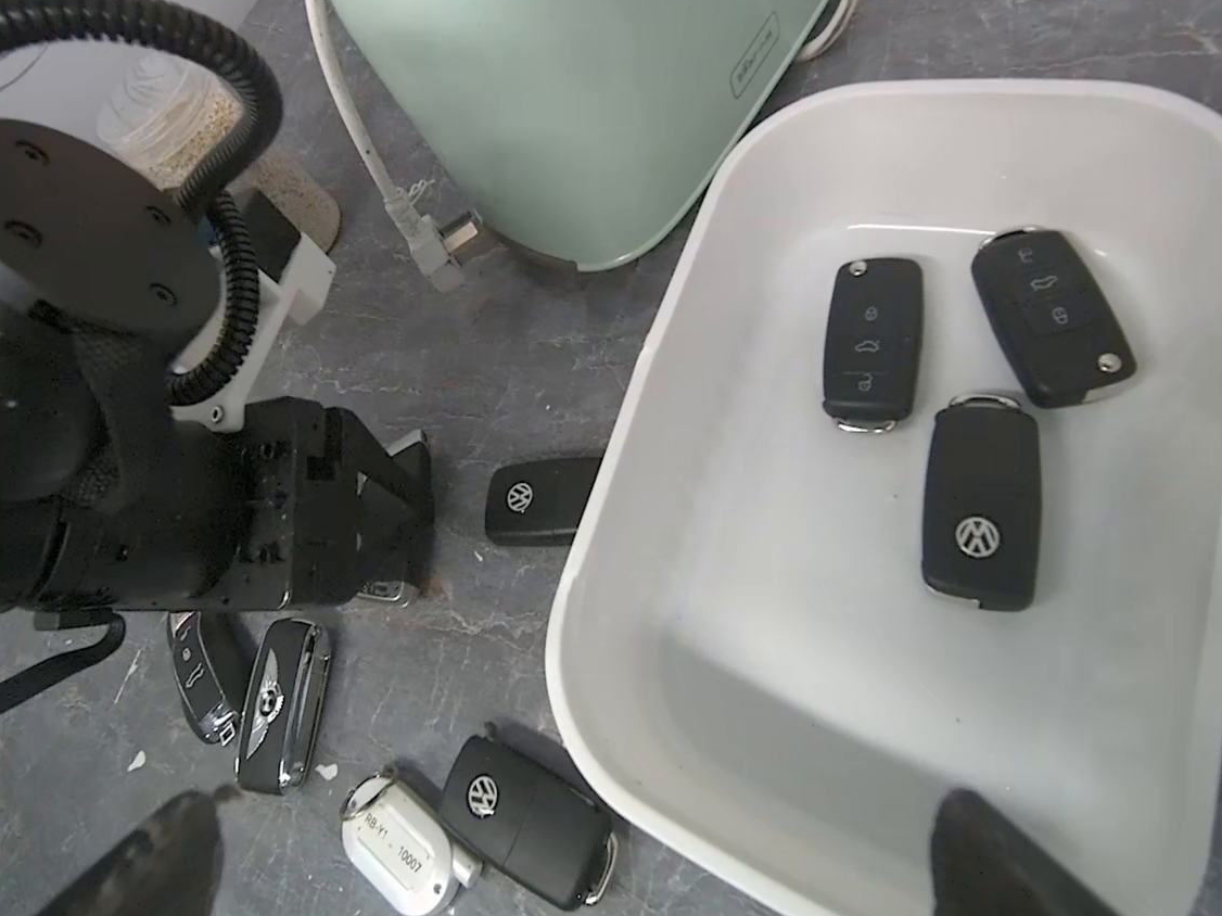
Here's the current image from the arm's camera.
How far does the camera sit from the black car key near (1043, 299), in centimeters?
25.7 cm or so.
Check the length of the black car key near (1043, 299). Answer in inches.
close to 2.5 in
